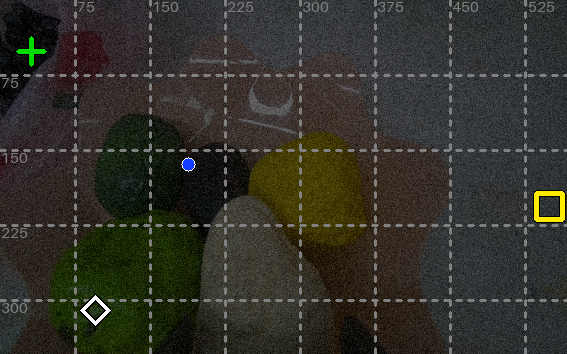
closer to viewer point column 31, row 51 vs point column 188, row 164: Point column 188, row 164.
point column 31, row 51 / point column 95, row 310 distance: 27.3 centimeters.
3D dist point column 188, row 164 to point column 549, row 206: 27.7 centimeters.
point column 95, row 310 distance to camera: 9.1 centimeters.
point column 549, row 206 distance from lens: 20.4 centimeters.
